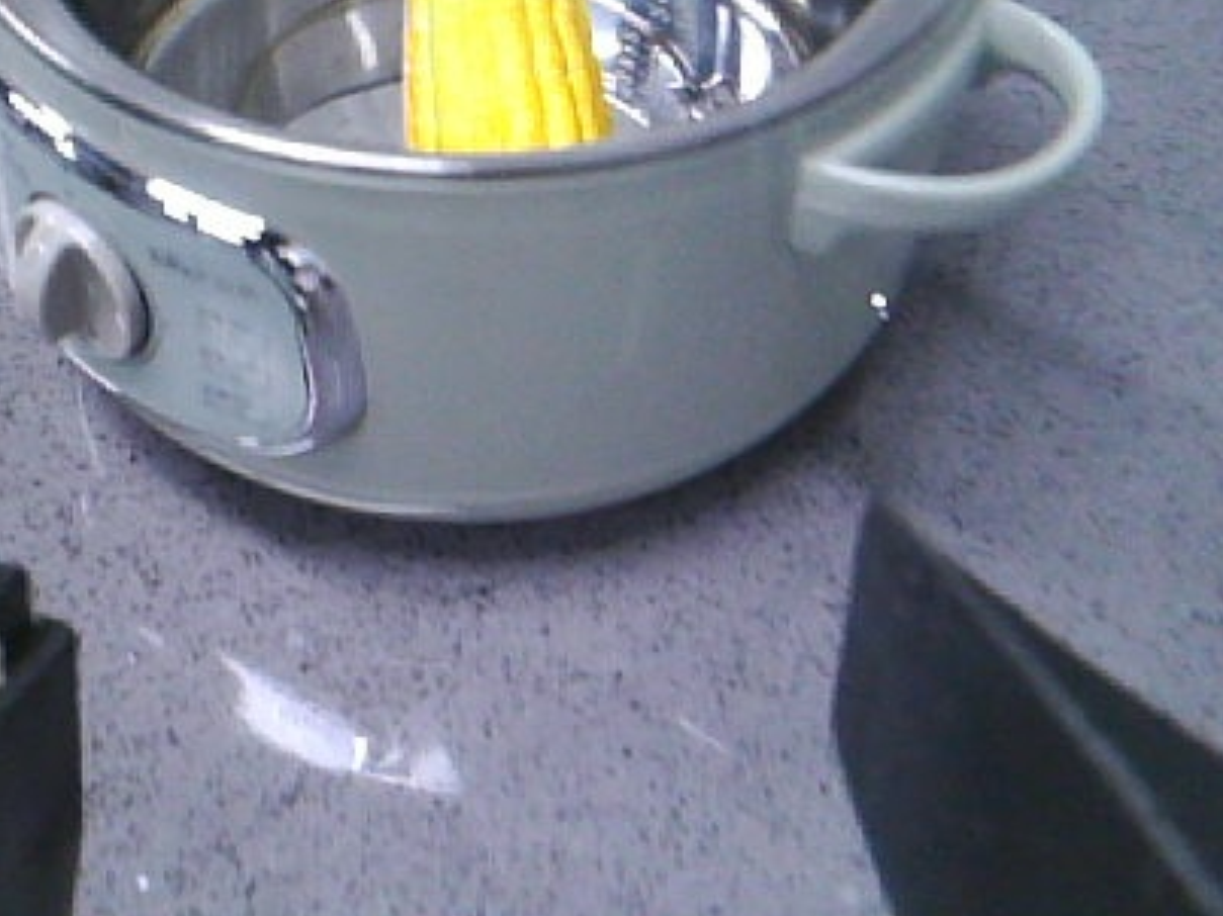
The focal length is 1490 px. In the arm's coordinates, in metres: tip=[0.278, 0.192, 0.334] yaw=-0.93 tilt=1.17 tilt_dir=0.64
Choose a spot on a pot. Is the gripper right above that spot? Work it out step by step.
Pot: at (399, 332)
Going straight down, the gripper lands: below the image
Offset right in the image ~ -0.010 m
Offset up in the image ~ 0.145 m
Image right, in the arm's axes = (cos(yaw), sin(yaw)) = (cos(-0.93), sin(-0.93)) = (0.598, -0.802)
Image up, in the arm's axes = (-sin(yaw), cos(yaw)) = (0.802, 0.598)
Move = offset right * image right + offset up * image up = -0.010 * (0.598, -0.802) + 0.145 * (0.802, 0.598) = (0.110, 0.095) m
Goal = tip + move = (0.278, 0.192) + (0.110, 0.095) = (0.388, 0.287) m
Distance to move = sqrt(0.110**2 + 0.095**2) = 0.145 m
Lined up (within 0.02 m)? 0.145 >= 0.02, so no
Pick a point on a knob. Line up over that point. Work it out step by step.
Knob: at (74, 286)
Going straight down, the gripper lands: below the image
Offset right in the image ~ -0.081 m
Offset up in the image ~ 0.168 m
Image right, in the arm's axes = (cos(yaw), sin(yaw)) = (cos(-0.93), sin(-0.93)) = (0.598, -0.802)
Image up, in the arm's axes = (-sin(yaw), cos(yaw)) = (0.802, 0.598)
Move = offset right * image right + offset up * image up = -0.081 * (0.598, -0.802) + 0.168 * (0.802, 0.598) = (0.086, 0.165) m
Goal = tip + move = (0.278, 0.192) + (0.086, 0.165) = (0.364, 0.357) m
Distance to move = sqrt(0.086**2 + 0.165**2) = 0.186 m
Lined up already (within 0.02 m)? 0.186 >= 0.02, so no
